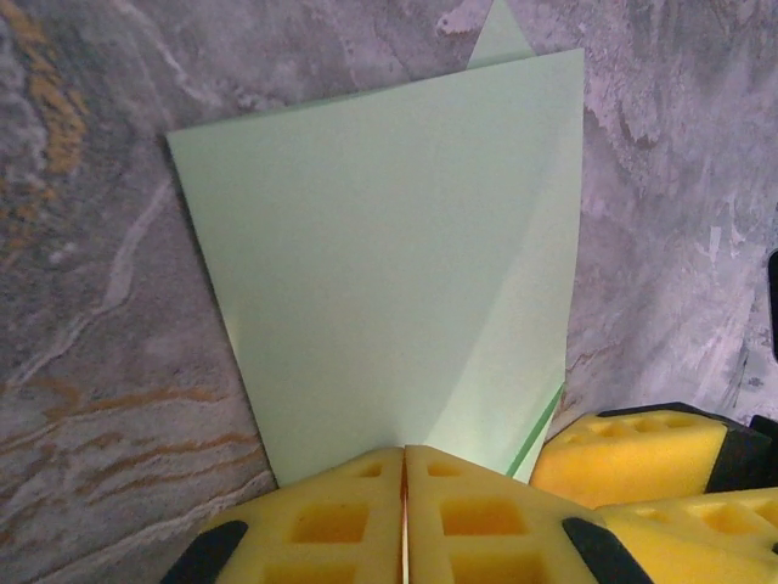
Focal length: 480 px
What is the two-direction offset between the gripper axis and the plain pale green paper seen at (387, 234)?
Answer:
0.3 cm to the left, 4.7 cm up
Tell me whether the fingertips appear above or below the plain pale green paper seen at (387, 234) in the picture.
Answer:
below
